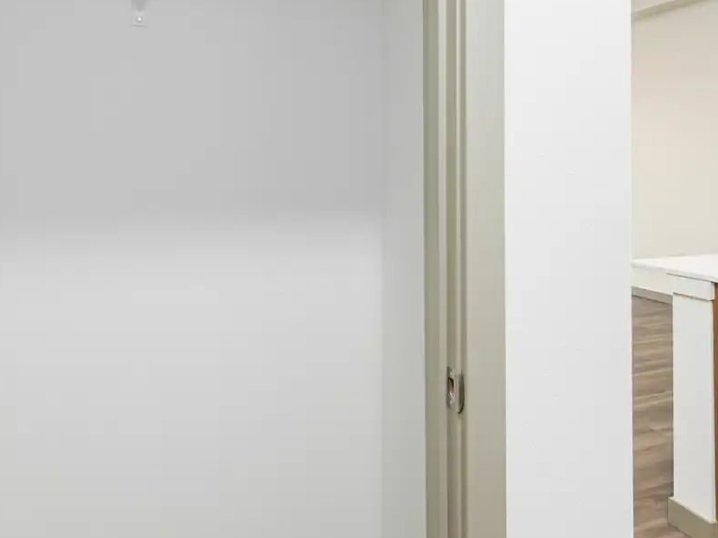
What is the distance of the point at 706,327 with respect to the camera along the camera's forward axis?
229 centimetres

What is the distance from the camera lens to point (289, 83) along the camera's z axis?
1.59m

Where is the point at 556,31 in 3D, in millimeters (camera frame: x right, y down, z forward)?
(313, -374, 1075)

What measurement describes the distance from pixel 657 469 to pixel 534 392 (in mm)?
2128

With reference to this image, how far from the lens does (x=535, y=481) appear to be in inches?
45.7

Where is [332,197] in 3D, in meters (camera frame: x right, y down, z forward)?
(-0.05, -0.17, 1.66)

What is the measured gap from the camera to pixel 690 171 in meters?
5.82

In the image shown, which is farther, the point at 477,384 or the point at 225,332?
the point at 225,332

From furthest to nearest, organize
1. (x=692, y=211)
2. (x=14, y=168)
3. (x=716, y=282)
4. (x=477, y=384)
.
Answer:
(x=692, y=211), (x=716, y=282), (x=14, y=168), (x=477, y=384)

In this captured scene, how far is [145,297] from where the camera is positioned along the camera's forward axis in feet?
5.18

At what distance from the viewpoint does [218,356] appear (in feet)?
5.37

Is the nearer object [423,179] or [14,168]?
[423,179]

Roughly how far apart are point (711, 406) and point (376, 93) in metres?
1.57

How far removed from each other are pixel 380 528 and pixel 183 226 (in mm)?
819

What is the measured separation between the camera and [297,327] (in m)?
1.68

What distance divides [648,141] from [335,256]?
18.1ft

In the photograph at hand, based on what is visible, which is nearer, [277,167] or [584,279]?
[584,279]

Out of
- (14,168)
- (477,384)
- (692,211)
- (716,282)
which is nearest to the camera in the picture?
(477,384)

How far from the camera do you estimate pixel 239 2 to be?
1.54 m

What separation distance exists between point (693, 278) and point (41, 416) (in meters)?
1.84

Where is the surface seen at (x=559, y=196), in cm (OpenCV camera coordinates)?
(32, -12, 111)

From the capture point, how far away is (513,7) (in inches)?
41.2

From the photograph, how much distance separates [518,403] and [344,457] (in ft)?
2.29
